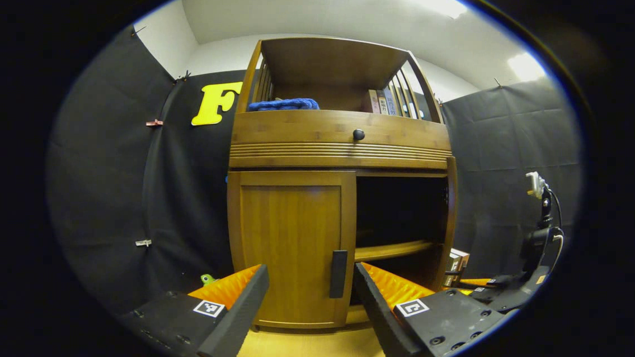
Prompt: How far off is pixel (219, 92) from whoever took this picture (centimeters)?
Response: The depth is 78.7 centimeters.

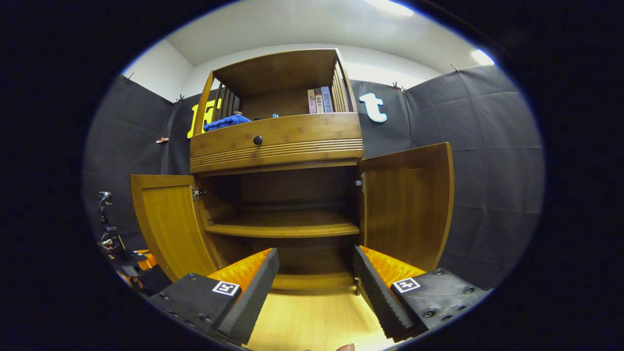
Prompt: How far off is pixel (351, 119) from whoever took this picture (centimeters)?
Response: The depth is 39.9 centimeters.

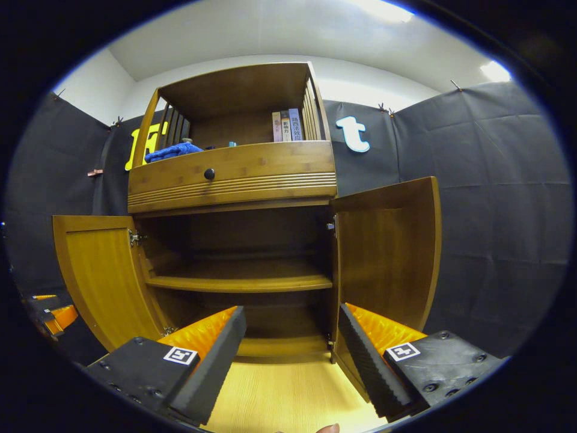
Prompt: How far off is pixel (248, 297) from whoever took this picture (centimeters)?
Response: The depth is 77.7 centimeters.

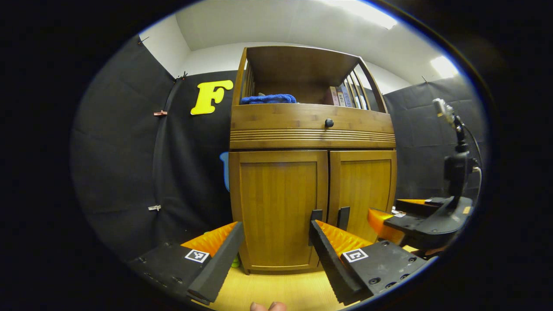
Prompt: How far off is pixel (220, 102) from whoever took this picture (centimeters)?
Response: The depth is 80.9 centimeters.

